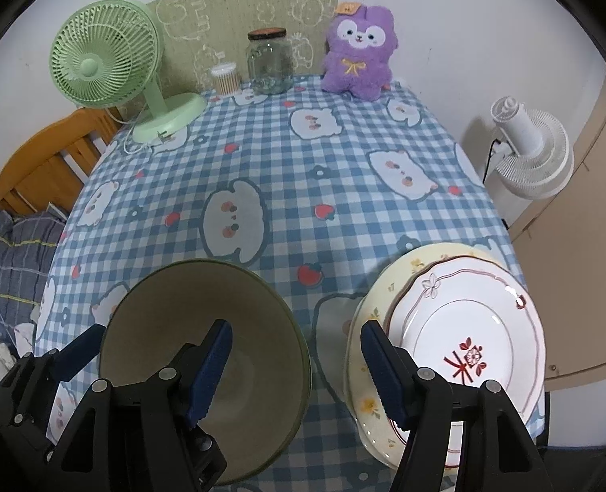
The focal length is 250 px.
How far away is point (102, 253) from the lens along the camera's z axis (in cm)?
25.8

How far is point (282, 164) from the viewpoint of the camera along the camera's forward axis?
317mm

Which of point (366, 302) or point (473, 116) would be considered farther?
point (473, 116)

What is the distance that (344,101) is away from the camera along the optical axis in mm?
400

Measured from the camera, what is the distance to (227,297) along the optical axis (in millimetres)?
138

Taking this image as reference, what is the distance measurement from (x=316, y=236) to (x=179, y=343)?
0.557 feet

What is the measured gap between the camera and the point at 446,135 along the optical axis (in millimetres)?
348

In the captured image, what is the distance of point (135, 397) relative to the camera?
5.7cm

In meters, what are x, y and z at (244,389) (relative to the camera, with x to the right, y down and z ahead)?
(-0.036, 0.088, 0.130)

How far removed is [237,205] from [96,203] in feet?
0.906

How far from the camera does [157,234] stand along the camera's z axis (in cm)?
26.8

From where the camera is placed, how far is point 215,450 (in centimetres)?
5.8

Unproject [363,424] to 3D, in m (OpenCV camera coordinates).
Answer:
(0.043, 0.123, 0.134)

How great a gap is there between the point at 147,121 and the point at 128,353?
47.7cm

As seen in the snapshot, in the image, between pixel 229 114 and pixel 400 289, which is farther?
pixel 229 114

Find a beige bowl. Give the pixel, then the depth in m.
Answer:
[201, 298], 0.141 m

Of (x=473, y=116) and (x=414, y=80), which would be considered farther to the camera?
(x=473, y=116)

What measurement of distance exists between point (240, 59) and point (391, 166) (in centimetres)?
41.2

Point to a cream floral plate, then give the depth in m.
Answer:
(392, 279), 0.188 m

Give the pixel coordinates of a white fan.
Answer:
(530, 147)
